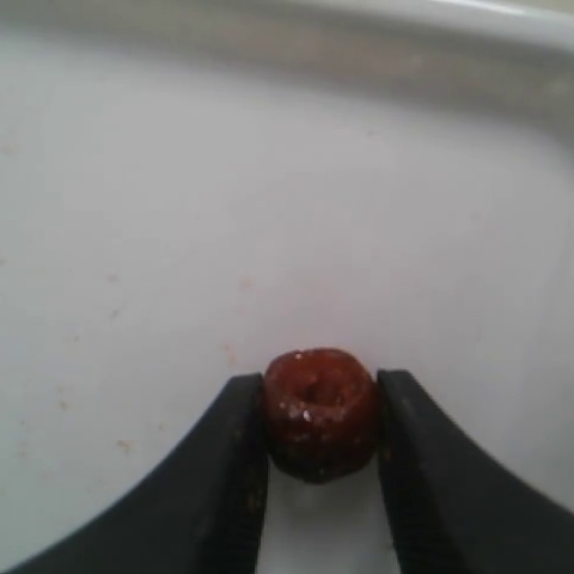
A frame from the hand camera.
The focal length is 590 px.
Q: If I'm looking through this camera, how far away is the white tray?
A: 119 millimeters
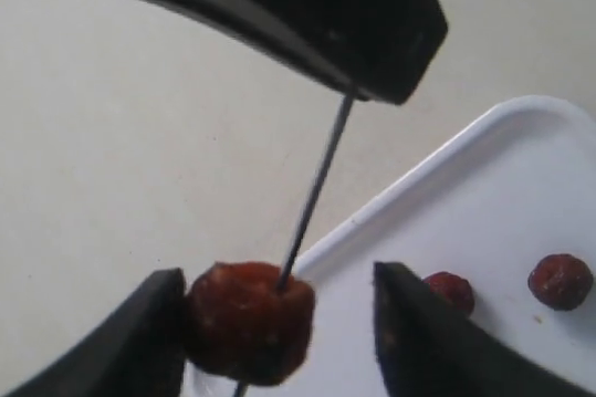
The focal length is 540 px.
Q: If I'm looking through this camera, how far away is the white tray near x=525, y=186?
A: 263 millimeters
